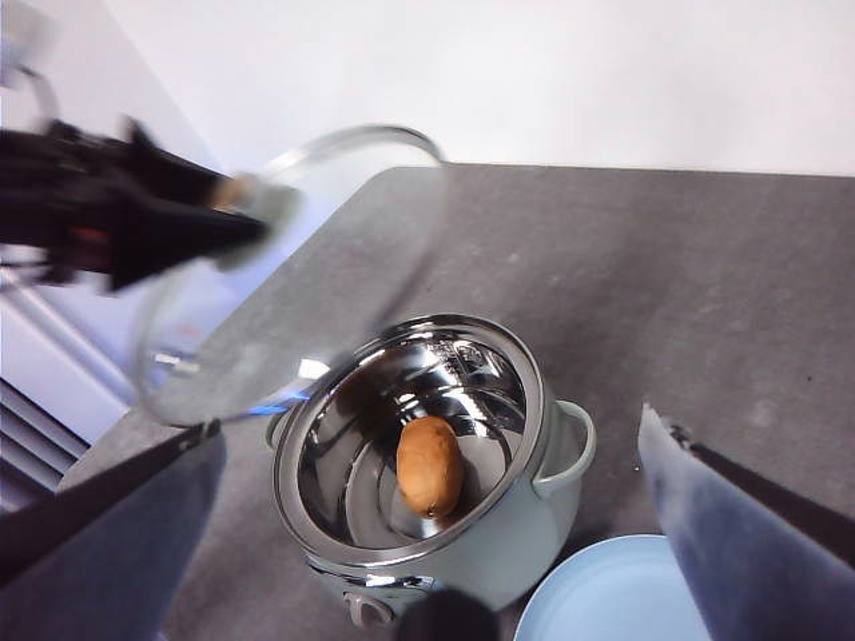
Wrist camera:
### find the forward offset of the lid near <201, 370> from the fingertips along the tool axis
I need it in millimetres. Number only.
227

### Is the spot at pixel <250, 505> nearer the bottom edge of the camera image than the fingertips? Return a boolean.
true

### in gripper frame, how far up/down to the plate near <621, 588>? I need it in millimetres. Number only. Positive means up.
-290

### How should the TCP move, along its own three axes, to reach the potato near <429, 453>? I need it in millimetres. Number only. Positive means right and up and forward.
[-6, -207, 302]

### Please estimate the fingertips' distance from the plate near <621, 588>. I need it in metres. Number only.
0.404

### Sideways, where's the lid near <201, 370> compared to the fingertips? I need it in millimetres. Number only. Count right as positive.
-148

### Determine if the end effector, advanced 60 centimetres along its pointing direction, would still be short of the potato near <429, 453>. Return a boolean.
false

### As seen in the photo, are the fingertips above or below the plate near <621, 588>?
above

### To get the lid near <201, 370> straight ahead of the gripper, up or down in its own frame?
down

